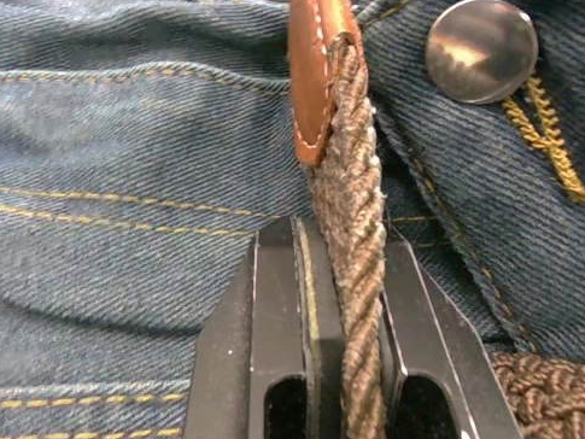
I want to know how far point (474, 191) is from the camera. Give it in centimeters. Roughly is fine. Number only. 9
Tell me how far it is between the braided belt @ (357, 277) and point (469, 297). Give it in centimeters. Roughly is fine. Number only. 4
Between point (203, 94) and the braided belt @ (357, 277), which is nearer the lens? braided belt @ (357, 277)
Which is the more faraway one, point (40, 13) or point (223, 210)? point (40, 13)
Quick one: depth of point (304, 304) in centimeters? Roughly is fine. Number only. 6
In this picture, how far from the camera is point (454, 28) in centimeters? Roughly is fine. Number only. 8
